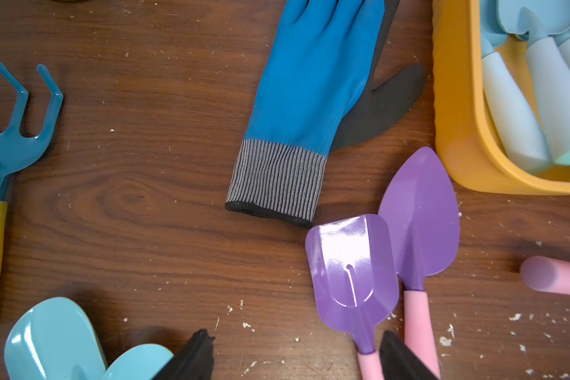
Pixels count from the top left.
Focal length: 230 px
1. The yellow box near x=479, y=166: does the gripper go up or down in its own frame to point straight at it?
up
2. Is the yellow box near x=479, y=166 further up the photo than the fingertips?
yes
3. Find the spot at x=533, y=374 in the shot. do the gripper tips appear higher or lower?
higher
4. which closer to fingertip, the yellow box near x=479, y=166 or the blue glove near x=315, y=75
yellow box
